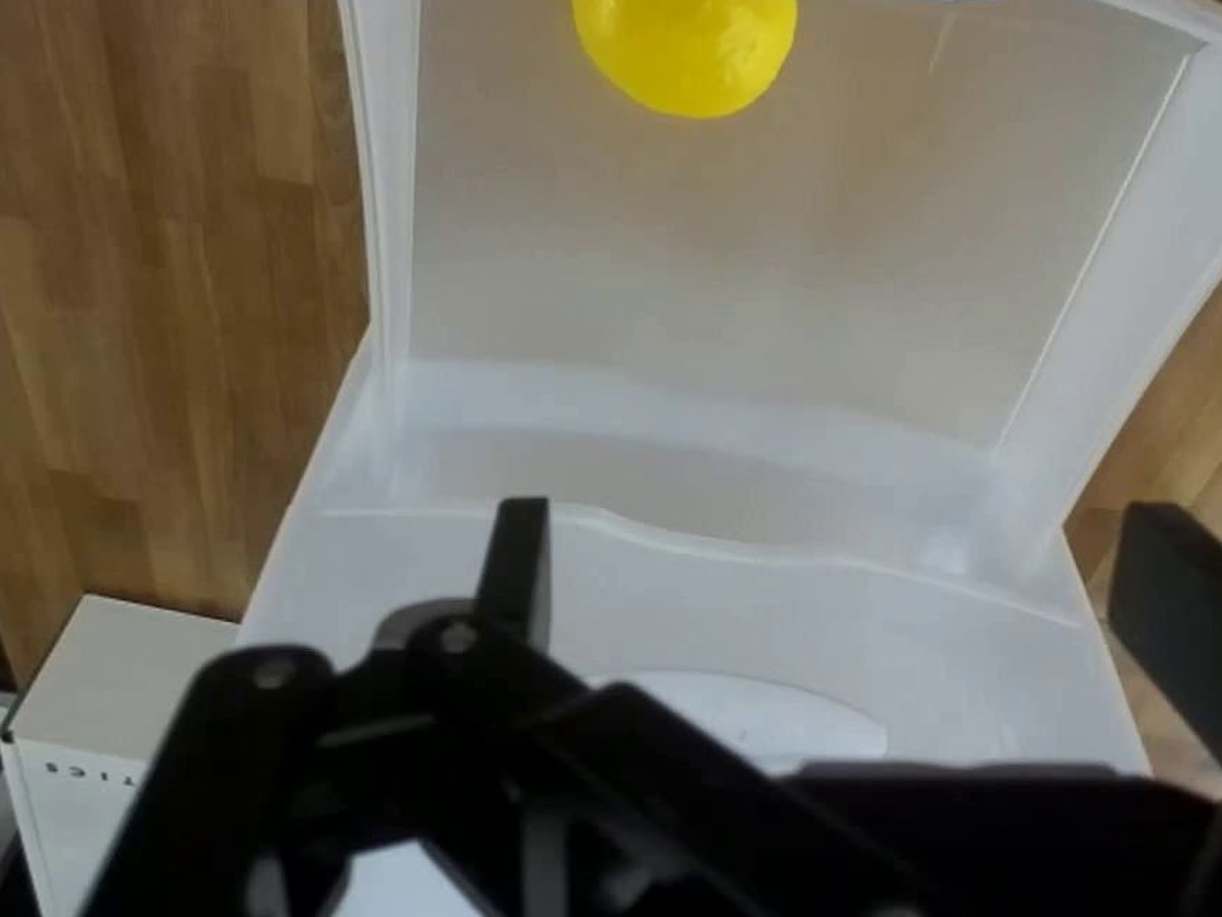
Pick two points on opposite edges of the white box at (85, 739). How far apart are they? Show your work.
Physical span: about 17.4 cm
Endpoints: (23, 848), (162, 609)
Span in the image = sqrt((162 - 23)^2 + (848 - 609)^2) = 276 px
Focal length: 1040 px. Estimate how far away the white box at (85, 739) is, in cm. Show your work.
Distance = focal length * physical span / span in the image = 1040 * 17.4 / 276 = 65.6 cm
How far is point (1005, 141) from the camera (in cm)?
33.1
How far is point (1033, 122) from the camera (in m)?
0.327
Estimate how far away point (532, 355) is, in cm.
38.5
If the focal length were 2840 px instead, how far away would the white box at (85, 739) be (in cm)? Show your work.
Distance = focal length * physical span / span in the image = 2840 * 17.4 / 276 = 179.0 cm
